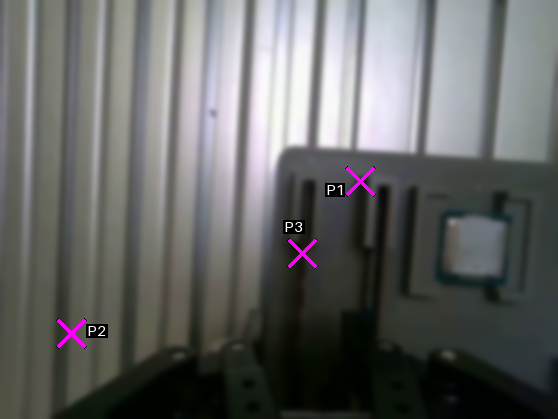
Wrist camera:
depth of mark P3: 0.184 m
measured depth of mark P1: 0.185 m
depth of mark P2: 0.198 m
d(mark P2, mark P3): 0.143 m
